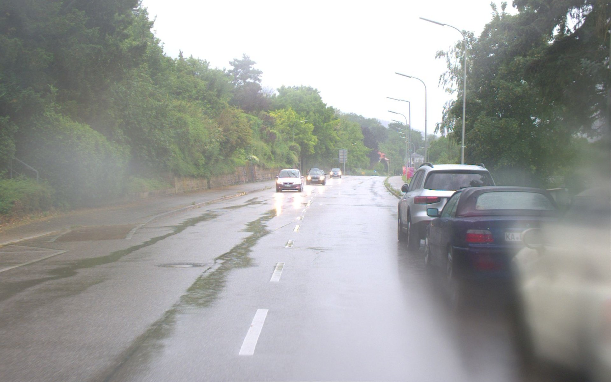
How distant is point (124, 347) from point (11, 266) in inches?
351

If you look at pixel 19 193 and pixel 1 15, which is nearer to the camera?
pixel 19 193

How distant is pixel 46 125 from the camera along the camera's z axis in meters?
35.5

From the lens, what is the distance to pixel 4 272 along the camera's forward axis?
16759 mm

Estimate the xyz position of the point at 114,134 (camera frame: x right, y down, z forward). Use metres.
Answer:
(-6.94, -1.90, 39.97)

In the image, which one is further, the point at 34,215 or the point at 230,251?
the point at 34,215

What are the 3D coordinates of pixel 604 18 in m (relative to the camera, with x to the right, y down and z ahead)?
(7.99, -4.45, 28.98)

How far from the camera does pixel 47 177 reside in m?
35.9

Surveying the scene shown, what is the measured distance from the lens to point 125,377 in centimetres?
796

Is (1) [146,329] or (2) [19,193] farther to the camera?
(2) [19,193]

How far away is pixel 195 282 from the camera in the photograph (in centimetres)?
1495

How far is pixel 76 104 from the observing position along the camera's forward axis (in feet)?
119

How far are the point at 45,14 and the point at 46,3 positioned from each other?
0.61m

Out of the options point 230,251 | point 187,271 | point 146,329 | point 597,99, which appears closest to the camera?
point 146,329

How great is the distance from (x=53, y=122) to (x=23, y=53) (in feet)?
8.33

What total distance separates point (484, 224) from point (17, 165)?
24637 millimetres

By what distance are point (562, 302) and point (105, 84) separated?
32.8 m

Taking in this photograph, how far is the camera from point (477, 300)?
43.6ft

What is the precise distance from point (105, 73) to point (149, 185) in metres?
11.4

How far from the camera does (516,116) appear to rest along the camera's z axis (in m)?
69.5

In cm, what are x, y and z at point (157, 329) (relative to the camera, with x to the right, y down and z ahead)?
(-141, 137, 1052)

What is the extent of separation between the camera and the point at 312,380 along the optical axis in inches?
316

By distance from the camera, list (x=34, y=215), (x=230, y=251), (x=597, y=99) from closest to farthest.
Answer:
(x=230, y=251)
(x=597, y=99)
(x=34, y=215)
